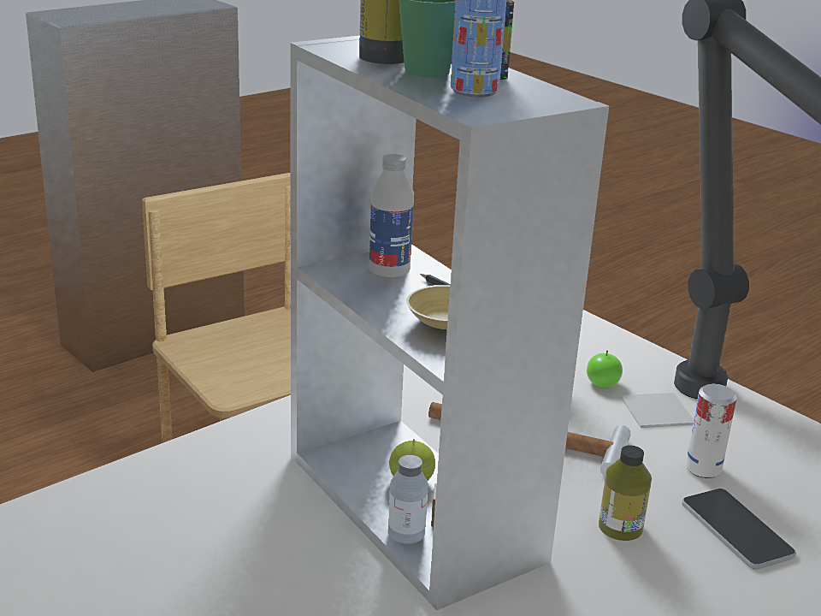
how much further is the surface at [217, 178] than the bottle at [625, 495] from the cam
2.23 m
how far away is the tile at [657, 410] from the camera in this shot
1.80 m
In three-dimensional space, how far apart are the tile at [657, 410] and the phone at [739, 529]?
0.31 m
What is the distance between the camera and the phone at [739, 529]?
1.52 m
Find out if the surface at [334, 455] is farther than 0.73 m from the camera
yes
in the picture how much farther away the surface at [719, 352] is than the surface at [451, 546]
0.50 m
Give the depth of the surface at [490, 547] relative to the camera.
1.37 m
Depth comparison between the surface at [617, 259] and the surface at [315, 376]: which is farther?
the surface at [617, 259]
